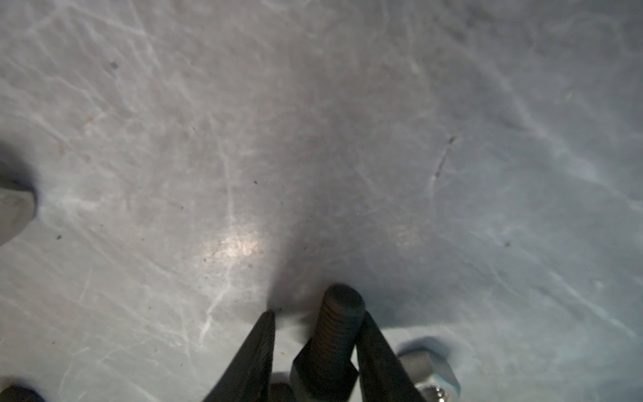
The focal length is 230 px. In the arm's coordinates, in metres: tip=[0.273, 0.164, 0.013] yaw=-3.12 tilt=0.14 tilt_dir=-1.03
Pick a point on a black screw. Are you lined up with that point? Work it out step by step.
Black screw: at (340, 319)
Spot straight below the gripper: (311, 324)
Offset right in the image ≈ 0.010 m
Offset up in the image ≈ 0.013 m
Image right, in the arm's axes = (cos(yaw), sin(yaw)) = (cos(-3.12), sin(-3.12)) = (-1.000, -0.022)
Image up, in the arm's axes = (-sin(yaw), cos(yaw)) = (0.022, -1.000)
Move = offset right × image right + offset up × image up = 0.010 × (-1.000, -0.022) + 0.013 × (0.022, -1.000) = (-0.010, -0.013) m
Target = tip + move = (0.273, 0.164) + (-0.010, -0.013) = (0.263, 0.151) m
Length of the move = √((-0.010)² + (-0.013)²) = 0.016 m
Lined up (within 0.02 m)? 0.016 < 0.02, so yes
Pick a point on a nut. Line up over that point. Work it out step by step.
Nut: at (427, 367)
Spot straight below the gripper: (311, 324)
Offset right in the image ≈ 0.049 m
Offset up in the image ≈ -0.017 m
Image right, in the arm's axes = (cos(yaw), sin(yaw)) = (cos(-3.12), sin(-3.12)) = (-1.000, -0.022)
Image up, in the arm's axes = (-sin(yaw), cos(yaw)) = (0.022, -1.000)
Move = offset right × image right + offset up × image up = 0.049 × (-1.000, -0.022) + (-0.017) × (0.022, -1.000) = (-0.049, 0.016) m
Target = tip + move = (0.273, 0.164) + (-0.049, 0.016) = (0.224, 0.180) m
Length of the move = √((-0.049)² + 0.016²) = 0.052 m
Lined up already (within 0.02 m)? 0.052 ≥ 0.02, so no
